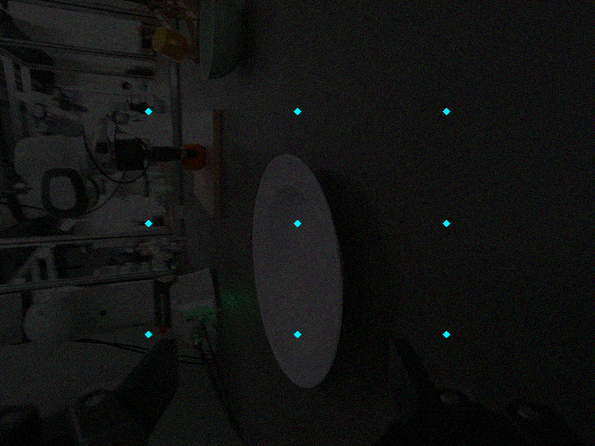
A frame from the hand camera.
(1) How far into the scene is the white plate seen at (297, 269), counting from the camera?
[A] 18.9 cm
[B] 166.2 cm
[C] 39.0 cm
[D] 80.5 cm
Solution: C
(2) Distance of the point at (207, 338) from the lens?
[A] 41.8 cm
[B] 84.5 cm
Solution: B
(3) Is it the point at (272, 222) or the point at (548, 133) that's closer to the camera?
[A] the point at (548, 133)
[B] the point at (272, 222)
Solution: A
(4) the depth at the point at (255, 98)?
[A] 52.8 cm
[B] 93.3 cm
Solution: A
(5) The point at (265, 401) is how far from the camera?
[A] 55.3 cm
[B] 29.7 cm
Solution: A
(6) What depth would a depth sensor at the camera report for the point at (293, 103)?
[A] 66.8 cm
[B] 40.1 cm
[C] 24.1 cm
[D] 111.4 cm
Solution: B
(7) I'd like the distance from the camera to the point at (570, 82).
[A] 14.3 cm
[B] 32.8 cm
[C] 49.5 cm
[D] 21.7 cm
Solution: A
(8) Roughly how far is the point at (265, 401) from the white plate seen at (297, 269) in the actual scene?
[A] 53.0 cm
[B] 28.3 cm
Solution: B
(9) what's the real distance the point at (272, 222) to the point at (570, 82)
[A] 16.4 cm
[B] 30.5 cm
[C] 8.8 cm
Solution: B
